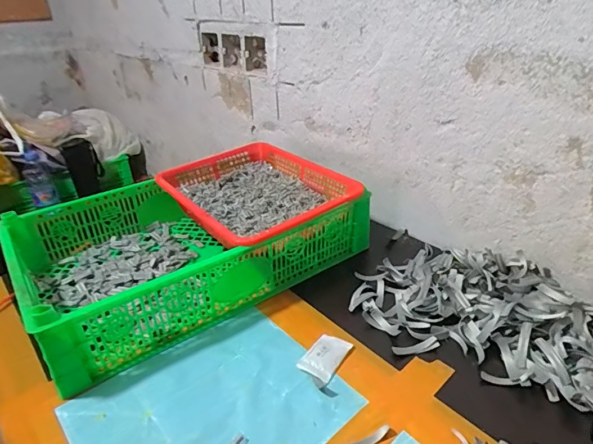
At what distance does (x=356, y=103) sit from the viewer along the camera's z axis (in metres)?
0.720

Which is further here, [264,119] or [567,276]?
[264,119]

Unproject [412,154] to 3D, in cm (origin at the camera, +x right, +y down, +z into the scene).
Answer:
(18.5, -10.7, 67.0)

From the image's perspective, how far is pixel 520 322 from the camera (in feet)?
1.601

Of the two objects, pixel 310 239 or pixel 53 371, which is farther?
pixel 310 239

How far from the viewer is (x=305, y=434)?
1.325 feet

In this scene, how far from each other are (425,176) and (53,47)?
155.1cm

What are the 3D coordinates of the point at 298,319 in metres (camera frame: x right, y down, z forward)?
(0.003, 0.125, 0.539)

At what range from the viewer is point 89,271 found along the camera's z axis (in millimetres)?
606

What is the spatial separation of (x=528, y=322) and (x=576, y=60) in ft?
0.979

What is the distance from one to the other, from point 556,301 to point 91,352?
0.538 m

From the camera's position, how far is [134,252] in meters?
0.656

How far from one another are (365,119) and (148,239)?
41.7 cm

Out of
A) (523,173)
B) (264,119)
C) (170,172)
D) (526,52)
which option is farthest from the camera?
(264,119)

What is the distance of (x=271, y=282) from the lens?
590 millimetres

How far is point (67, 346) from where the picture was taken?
1.404 feet

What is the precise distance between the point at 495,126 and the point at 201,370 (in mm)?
479

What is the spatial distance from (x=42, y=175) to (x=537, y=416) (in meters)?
1.351

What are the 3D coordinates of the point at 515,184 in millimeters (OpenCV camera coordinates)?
(293, -51, 563)

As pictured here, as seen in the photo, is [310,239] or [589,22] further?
[310,239]

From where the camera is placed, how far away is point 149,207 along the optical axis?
714mm

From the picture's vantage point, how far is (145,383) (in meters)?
0.460

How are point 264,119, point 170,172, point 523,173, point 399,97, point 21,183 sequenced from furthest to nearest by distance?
point 21,183
point 264,119
point 170,172
point 399,97
point 523,173
